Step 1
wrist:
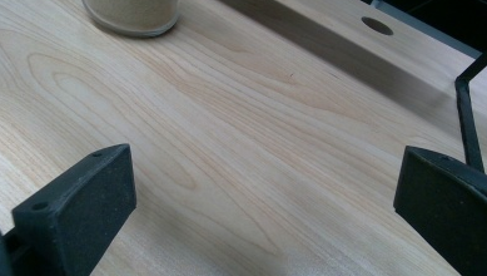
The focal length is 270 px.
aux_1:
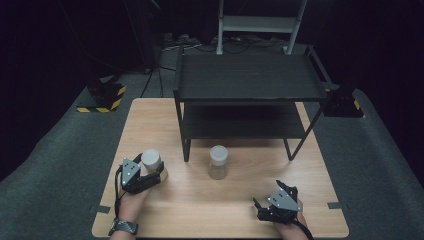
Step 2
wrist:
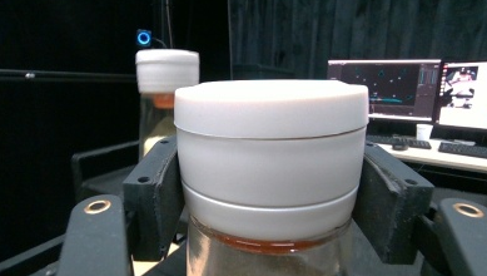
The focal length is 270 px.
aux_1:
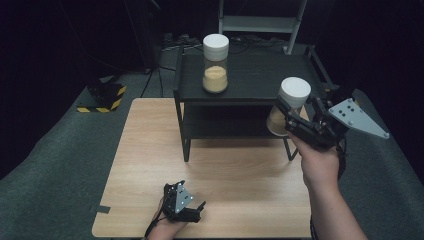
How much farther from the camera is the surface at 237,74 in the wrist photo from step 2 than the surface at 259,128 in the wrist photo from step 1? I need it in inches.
63.0 inches
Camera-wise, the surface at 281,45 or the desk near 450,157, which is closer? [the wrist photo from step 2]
the desk near 450,157
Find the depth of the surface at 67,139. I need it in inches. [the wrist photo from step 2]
42.1 inches
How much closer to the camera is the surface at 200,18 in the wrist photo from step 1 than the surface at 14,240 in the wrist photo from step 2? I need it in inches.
31.6 inches
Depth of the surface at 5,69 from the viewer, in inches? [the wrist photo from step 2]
34.0 inches
